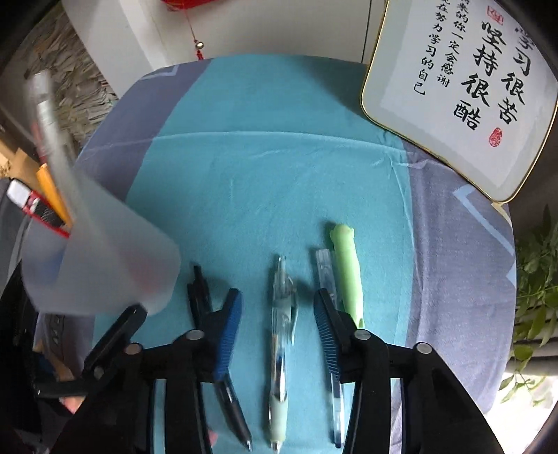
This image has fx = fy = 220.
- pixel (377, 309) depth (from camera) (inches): 4.9
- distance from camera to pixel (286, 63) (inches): 8.5
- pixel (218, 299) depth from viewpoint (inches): 5.3
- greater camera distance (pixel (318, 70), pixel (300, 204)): pixel (318, 70)
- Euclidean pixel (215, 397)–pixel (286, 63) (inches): 14.3
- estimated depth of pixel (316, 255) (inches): 5.4
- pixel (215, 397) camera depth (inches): 4.5
